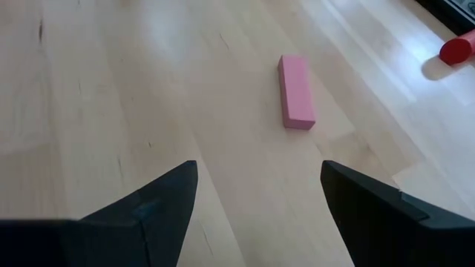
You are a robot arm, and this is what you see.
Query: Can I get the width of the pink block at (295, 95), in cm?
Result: 2.6cm
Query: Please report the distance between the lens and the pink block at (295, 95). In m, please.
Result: 0.212m
